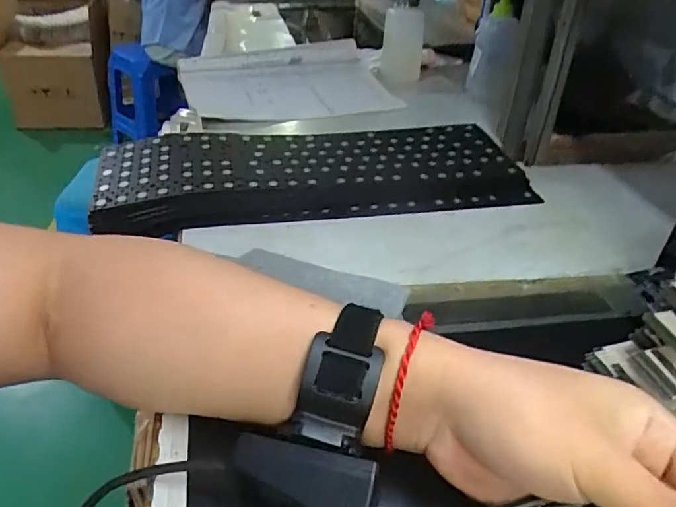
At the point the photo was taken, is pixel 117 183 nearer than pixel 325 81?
Yes

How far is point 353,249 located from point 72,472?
3.246 feet

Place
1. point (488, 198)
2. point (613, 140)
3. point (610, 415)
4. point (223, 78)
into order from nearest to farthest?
1. point (610, 415)
2. point (488, 198)
3. point (613, 140)
4. point (223, 78)

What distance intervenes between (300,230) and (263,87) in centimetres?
45.3

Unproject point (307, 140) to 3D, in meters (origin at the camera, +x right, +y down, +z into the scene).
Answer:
(-0.035, -0.128, 0.592)

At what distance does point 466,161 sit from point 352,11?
1.019 metres

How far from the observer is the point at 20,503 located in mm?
1032

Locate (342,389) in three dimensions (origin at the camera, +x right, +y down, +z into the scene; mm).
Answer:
(2, 65, 249)

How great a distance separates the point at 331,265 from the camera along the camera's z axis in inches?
17.05

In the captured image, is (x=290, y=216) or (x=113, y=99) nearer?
(x=290, y=216)

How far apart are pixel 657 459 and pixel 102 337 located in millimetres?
268

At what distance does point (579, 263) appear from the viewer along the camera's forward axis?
50.2 centimetres

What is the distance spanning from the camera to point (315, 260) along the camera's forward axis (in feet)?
1.424

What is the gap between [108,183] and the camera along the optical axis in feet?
1.616

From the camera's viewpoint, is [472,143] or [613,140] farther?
[613,140]

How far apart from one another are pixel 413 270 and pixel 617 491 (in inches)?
9.96

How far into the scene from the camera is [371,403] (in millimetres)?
253

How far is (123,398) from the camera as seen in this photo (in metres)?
0.294

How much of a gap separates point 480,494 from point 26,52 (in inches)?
106.42

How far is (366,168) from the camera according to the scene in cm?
55.2

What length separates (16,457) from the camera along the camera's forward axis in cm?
107.9

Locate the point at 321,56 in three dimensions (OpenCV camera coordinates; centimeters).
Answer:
(-2.8, -32.4, 86.3)

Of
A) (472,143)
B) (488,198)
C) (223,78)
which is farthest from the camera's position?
(223,78)
